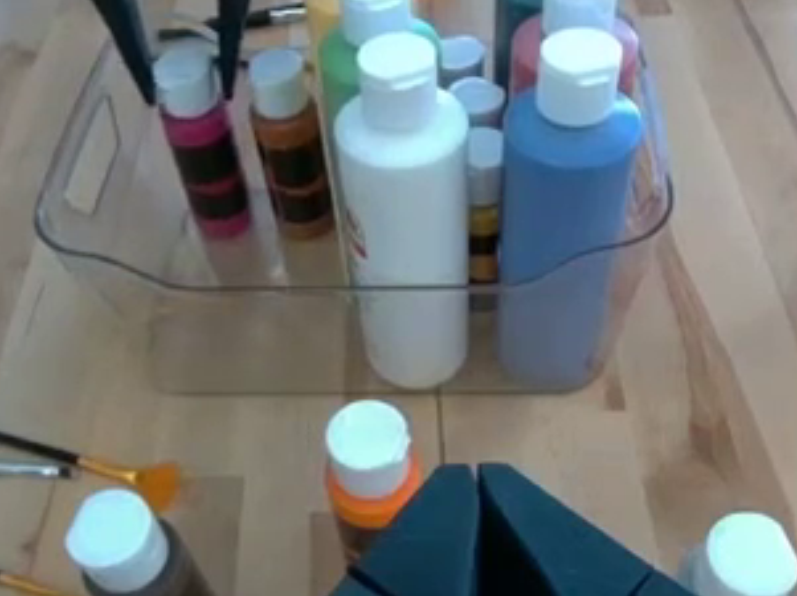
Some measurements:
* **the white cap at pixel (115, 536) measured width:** 31 mm
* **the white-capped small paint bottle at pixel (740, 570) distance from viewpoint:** 243 mm
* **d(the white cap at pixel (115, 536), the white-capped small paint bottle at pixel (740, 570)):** 186 mm
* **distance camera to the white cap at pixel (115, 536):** 261 mm
